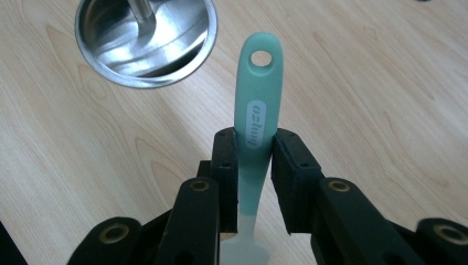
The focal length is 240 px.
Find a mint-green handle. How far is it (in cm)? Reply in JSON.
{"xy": [258, 85], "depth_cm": 8.6}
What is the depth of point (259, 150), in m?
0.105
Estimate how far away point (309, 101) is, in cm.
25.5
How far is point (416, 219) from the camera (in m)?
0.240
